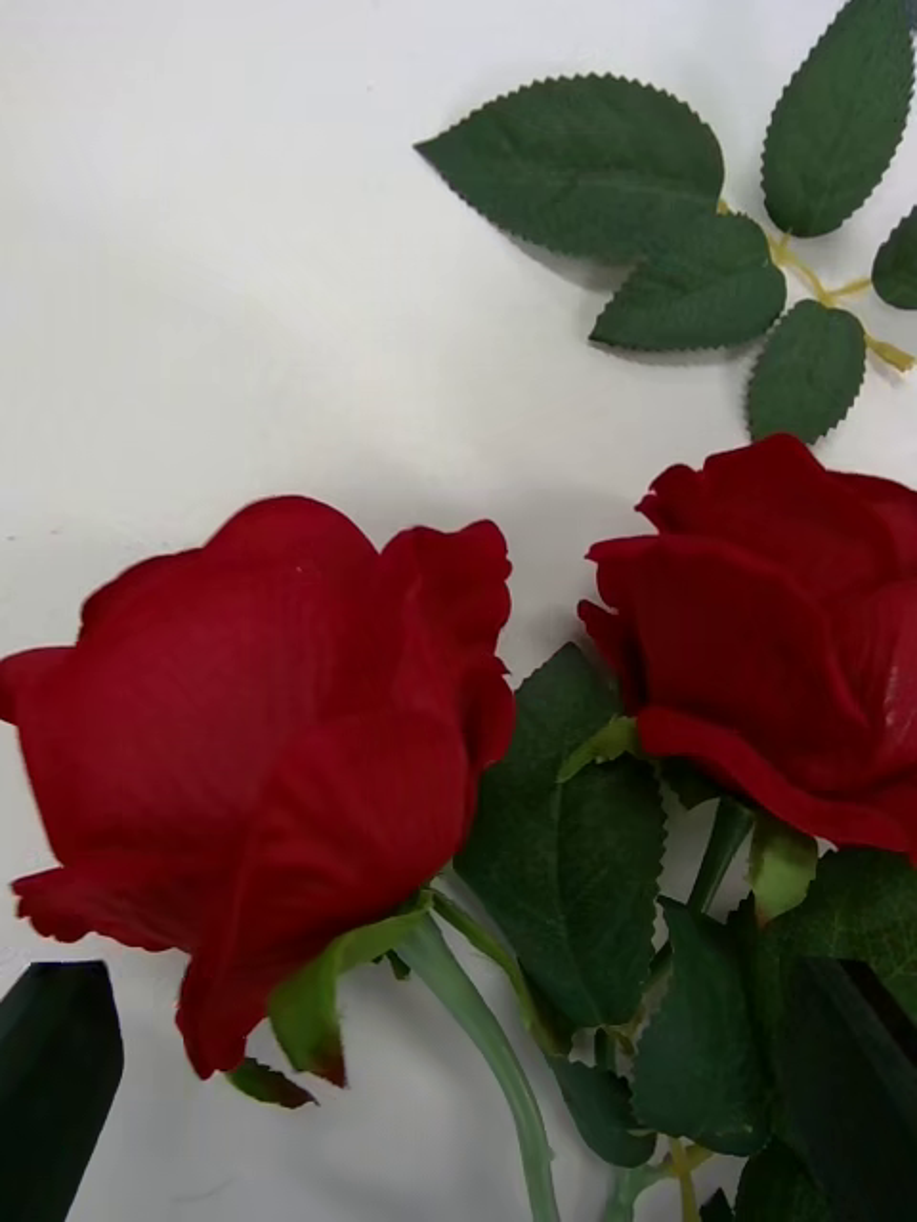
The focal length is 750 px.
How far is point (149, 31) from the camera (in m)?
0.17
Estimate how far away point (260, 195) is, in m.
0.17
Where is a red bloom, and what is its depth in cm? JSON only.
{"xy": [266, 747], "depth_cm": 9.4}
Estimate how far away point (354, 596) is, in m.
0.10
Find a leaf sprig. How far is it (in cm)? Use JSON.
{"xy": [726, 209], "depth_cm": 19.8}
